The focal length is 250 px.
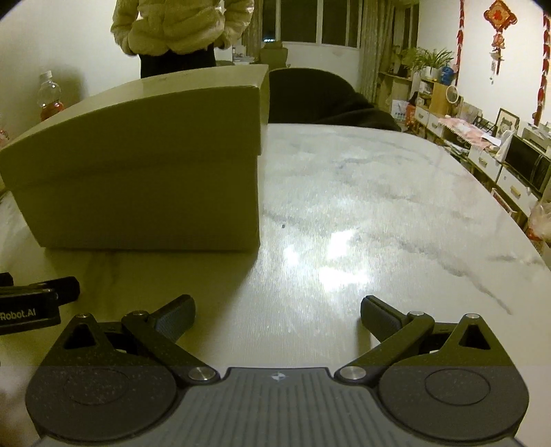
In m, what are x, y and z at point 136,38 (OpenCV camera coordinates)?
(-0.422, -0.589, 0.511)

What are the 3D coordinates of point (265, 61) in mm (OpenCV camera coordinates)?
(-207, -2958, 3668)

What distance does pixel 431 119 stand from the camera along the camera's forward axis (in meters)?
2.57

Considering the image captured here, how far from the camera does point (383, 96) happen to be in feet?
12.38

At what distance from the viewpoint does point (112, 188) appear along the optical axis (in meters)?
0.14

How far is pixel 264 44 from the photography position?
359.8cm

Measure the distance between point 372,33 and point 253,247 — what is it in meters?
4.98

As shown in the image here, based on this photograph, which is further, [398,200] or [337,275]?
[398,200]

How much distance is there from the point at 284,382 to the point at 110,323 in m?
0.07

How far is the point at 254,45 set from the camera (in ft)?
11.54

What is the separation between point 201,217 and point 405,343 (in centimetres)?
13.4

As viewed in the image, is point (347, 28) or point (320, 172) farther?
point (347, 28)

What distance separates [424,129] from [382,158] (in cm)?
333.9

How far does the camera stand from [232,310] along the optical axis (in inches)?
5.66

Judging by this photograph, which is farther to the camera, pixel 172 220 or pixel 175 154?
pixel 172 220

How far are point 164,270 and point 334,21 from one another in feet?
16.37

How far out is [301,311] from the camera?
0.14 m

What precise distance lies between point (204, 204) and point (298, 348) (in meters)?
0.10

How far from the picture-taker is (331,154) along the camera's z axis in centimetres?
32.0

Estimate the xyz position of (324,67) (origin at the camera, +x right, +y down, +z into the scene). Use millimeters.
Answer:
(823, -2961, 3810)

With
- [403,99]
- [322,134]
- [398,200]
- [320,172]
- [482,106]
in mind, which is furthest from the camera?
[403,99]

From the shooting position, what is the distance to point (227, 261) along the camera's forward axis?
0.17 meters

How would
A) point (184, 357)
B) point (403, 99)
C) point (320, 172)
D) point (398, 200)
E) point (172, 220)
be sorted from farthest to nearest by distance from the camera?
point (403, 99) → point (320, 172) → point (398, 200) → point (172, 220) → point (184, 357)
